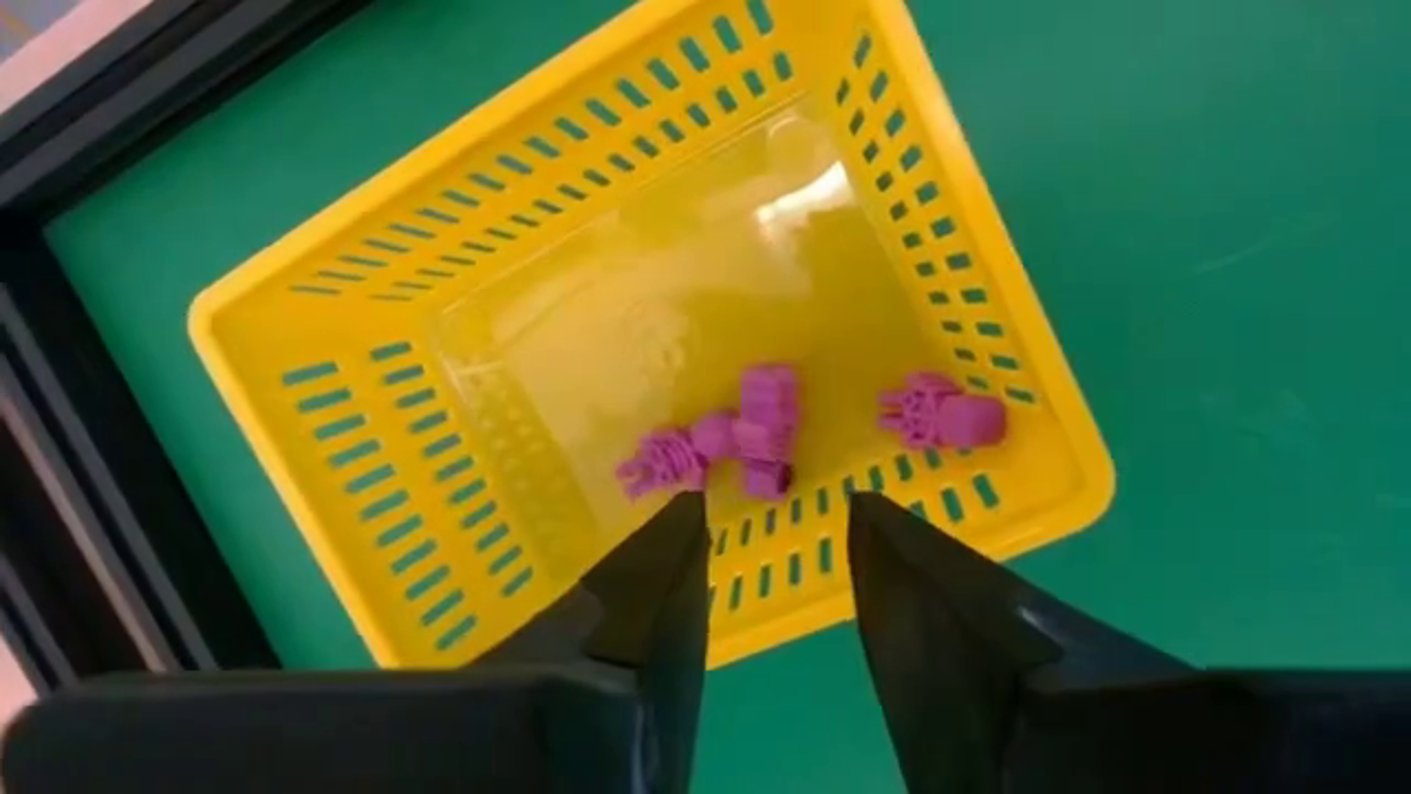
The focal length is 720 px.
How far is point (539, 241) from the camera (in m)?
0.176
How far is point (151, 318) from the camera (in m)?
0.203
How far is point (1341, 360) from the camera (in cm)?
15.6
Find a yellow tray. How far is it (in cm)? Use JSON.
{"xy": [309, 287], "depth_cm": 14.4}
